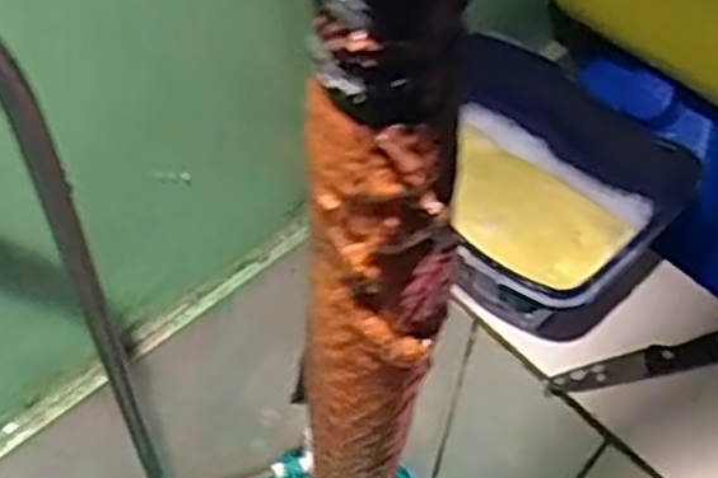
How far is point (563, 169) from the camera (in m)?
0.570
